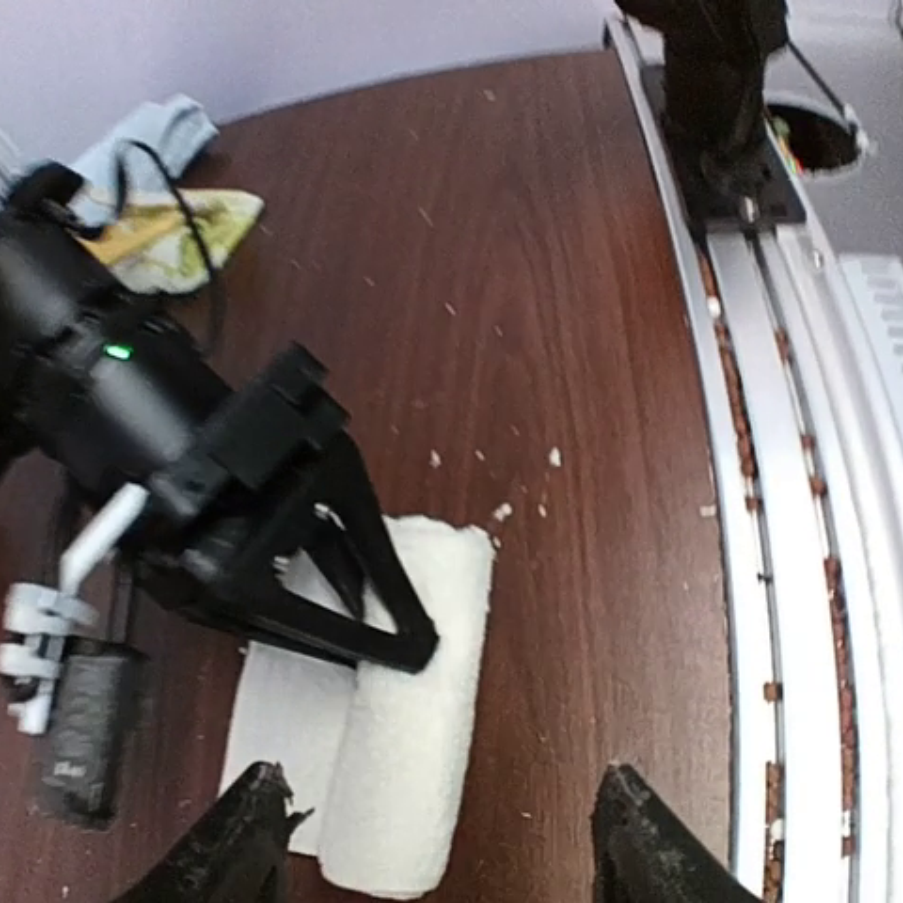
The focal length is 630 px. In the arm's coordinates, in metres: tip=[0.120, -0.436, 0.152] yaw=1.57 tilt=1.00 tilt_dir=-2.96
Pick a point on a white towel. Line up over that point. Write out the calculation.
White towel: at (371, 742)
Where the gripper would land: (538, 809)
Gap right in the picture ~ -0.049 m
Gap up in the picture ~ 0.023 m
Picture right, in the arm's axes = (cos(yaw), sin(yaw)) = (cos(1.57), sin(1.57)) = (0.001, 1.000)
Picture up, in the arm's axes = (-sin(yaw), cos(yaw)) = (-1.000, 0.001)
Move = gap right * picture right + gap up * picture up = -0.049 * (0.001, 1.000) + 0.023 * (-1.000, 0.001) = (-0.023, -0.049) m
Goal = tip + move = (0.120, -0.436) + (-0.023, -0.049) = (0.097, -0.485) m
Length of the move = sqrt((-0.023)**2 + (-0.049)**2) = 0.054 m
Lined up before moving (within 0.02 m)? 0.054 >= 0.02, so no
